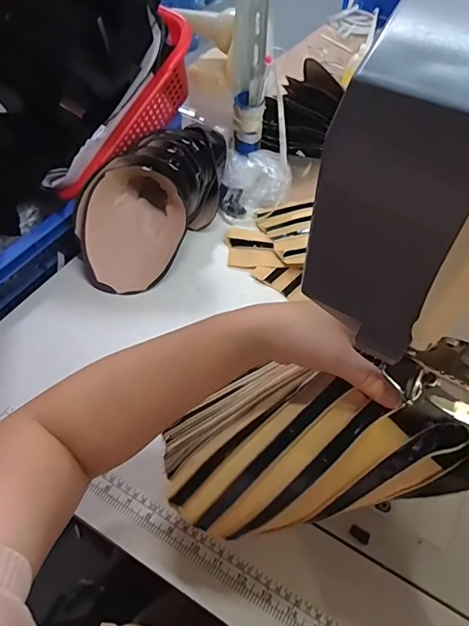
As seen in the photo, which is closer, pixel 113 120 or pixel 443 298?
pixel 443 298

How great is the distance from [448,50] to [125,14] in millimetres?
565

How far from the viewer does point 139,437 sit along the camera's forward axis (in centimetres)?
36.0

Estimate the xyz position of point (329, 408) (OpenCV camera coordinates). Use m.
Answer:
(0.071, 0.071, 0.333)

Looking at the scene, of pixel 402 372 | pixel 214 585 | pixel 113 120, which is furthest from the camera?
pixel 113 120

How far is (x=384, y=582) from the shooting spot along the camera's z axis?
413 millimetres

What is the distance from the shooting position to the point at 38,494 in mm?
302

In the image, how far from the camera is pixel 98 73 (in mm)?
622

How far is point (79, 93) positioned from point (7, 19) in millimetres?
115

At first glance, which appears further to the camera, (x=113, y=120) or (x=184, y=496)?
(x=113, y=120)

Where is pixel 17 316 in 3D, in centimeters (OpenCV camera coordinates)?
(-27.9, 0.5, 57.4)

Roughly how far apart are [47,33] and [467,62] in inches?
25.42

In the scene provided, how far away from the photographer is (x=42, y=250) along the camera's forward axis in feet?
2.026

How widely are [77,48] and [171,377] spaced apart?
0.505 meters

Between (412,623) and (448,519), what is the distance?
97 millimetres

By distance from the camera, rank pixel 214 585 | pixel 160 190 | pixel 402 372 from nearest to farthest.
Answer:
pixel 402 372 < pixel 214 585 < pixel 160 190

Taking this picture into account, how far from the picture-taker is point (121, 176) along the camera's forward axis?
0.648m

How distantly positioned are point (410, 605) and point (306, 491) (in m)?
0.181

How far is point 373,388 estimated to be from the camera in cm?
31.0

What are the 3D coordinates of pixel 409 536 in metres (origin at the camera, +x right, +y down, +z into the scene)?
(0.168, 0.214, 0.428)

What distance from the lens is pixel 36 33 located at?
0.597m

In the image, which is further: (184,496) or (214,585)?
(214,585)

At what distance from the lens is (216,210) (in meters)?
0.668
